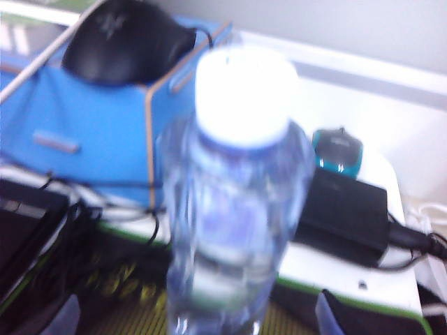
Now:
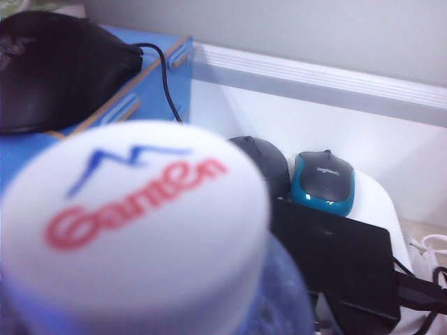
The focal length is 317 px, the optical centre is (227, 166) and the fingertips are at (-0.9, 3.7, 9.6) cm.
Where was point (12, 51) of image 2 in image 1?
[115, 25]
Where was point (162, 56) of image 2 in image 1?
[209, 37]
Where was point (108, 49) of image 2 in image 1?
[174, 30]
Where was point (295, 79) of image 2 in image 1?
[317, 64]
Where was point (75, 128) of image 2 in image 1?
[153, 83]
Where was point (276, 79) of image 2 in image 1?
[300, 63]
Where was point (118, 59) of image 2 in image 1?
[180, 38]
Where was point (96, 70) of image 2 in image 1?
[166, 44]
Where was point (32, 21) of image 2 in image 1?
[120, 4]
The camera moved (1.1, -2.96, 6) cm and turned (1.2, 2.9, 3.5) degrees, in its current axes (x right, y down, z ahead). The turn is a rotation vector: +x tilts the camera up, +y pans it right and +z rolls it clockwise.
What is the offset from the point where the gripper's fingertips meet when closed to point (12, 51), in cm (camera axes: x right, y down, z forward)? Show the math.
Match in image 1: (115, 25)
Lens distortion: small
Corrected for the turn = (115, 25) rotated by (-1.2, -2.9, -3.5) degrees = (89, 38)
Parallax in x = 89 - 12 = 77 px
Pixels from centre = 89 - 227 = -138 px
Depth = (focal length × move right - pixels from centre × move ahead) / parallax = (317 × 1.1 - (-138) × 6) / 77 = (348.7 - (-828)) / 77 = 1176.7 / 77 = 15.3 cm
Right of the camera = (x - centre x) × depth / focal length = (12 - 227) × 15.3 / 317 = -10.4 cm
Down from the camera = (y - centre y) × depth / focal length = (51 - 166) × 15.3 / 317 = -5.6 cm
From the fingertips = (right, down, depth) - fingertips = (-10.4, -5.6, 15.3) - (-0.9, 3.7, 9.6) = (-9.5, -9.3, 5.7) cm
If I closed now, would that point be between the fingertips? no
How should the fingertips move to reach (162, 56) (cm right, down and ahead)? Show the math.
Match in image 1: (209, 37)
Lens distortion: small
Corrected for the turn = (209, 37) rotated by (-1.2, -2.9, -3.5) degrees = (185, 46)
Parallax in x = 185 - 162 = 23 px
Pixels from centre = 185 - 227 = -42 px
Depth = (focal length × move right - pixels from centre × move ahead) / parallax = (317 × 1.1 - (-42) × 6) / 23 = (348.7 - (-252)) / 23 = 600.7 / 23 = 26.1 cm
Right of the camera = (x - centre x) × depth / focal length = (162 - 227) × 26.1 / 317 = -5.4 cm
Down from the camera = (y - centre y) × depth / focal length = (56 - 166) × 26.1 / 317 = -9.1 cm
From the fingertips = (right, down, depth) - fingertips = (-5.4, -9.1, 26.1) - (-0.9, 3.7, 9.6) = (-4.5, -12.8, 16.5) cm
If I closed now, would that point be between the fingertips? no
